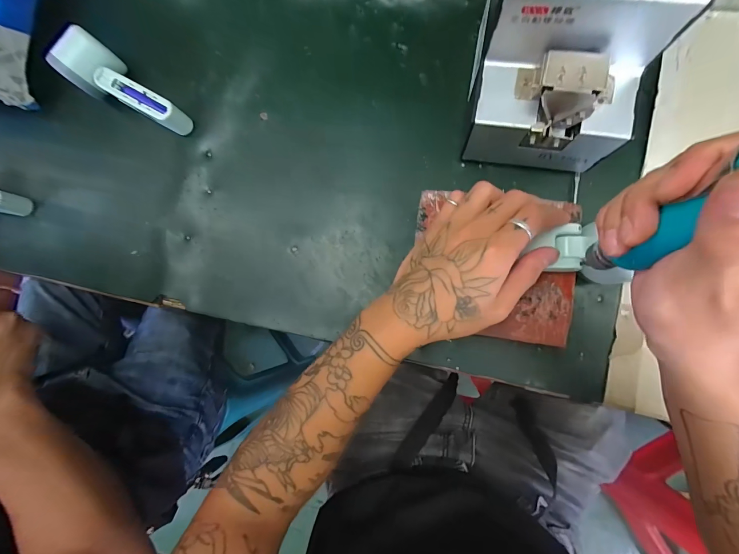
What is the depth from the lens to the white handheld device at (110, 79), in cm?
38.7
